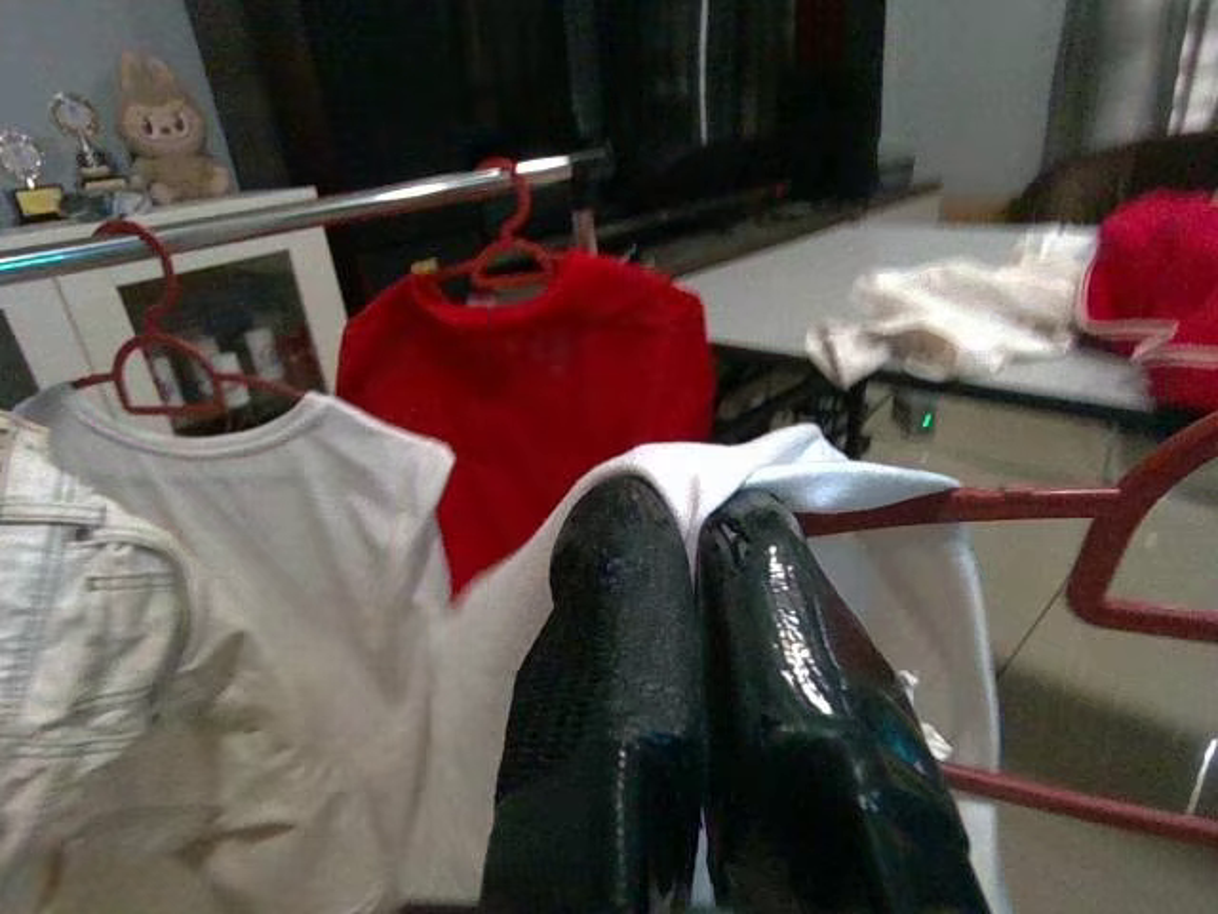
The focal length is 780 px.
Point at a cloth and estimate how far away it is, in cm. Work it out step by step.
Pixel: (948, 318)
Endpoints: (809, 353), (1075, 288)
Size in pixels = sqrt((1075 - 809)^2 + (353 - 288)^2) = 274 px
True size: about 25.7 cm
Distance = focal length * true size / size in pixels = 780 * 25.7 / 274 = 73.2 cm
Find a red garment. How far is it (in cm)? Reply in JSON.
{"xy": [543, 385], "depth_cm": 75.7}
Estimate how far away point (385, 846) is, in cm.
67.5
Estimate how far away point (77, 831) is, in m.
0.46
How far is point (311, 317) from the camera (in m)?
1.20
